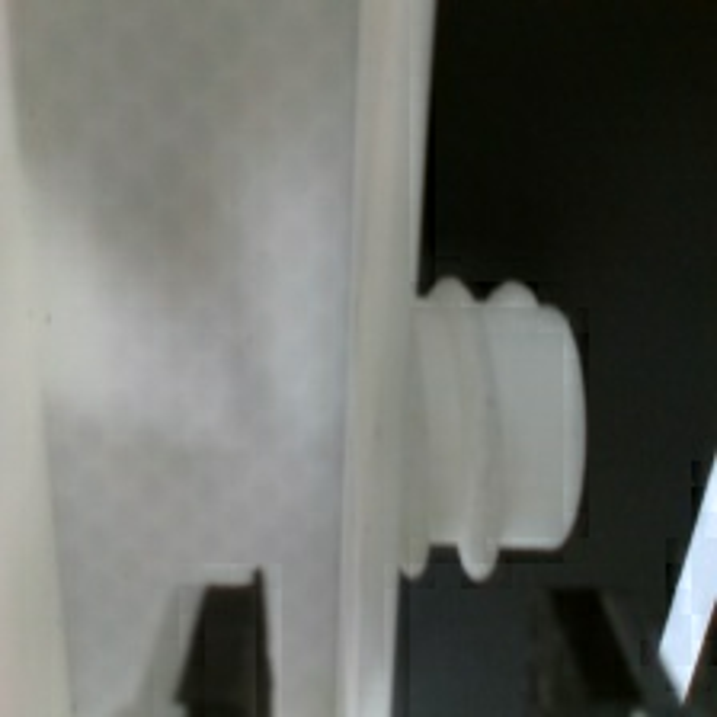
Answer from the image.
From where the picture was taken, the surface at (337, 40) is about 90 mm away.
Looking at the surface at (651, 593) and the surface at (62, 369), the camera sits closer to the surface at (62, 369).
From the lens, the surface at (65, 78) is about 87 mm away.
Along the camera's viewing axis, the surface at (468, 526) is 73 mm out.
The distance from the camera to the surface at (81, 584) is 108 mm.
